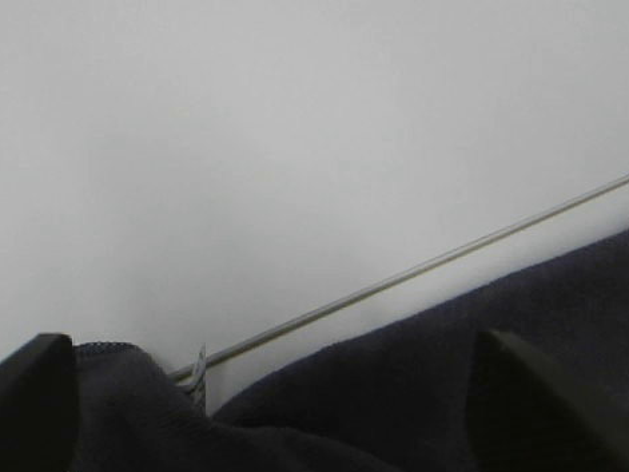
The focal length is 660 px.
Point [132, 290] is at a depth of 25.1 centimetres.
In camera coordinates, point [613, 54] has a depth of 33.3 centimetres.
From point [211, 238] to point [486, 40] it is 17.5 centimetres.
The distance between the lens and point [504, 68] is 32.3 centimetres.
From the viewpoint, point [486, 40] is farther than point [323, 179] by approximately 5.0 centimetres.
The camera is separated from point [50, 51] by 31.3 centimetres.
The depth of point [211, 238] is 26.5 centimetres.
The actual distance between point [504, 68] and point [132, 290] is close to 20.4 centimetres.
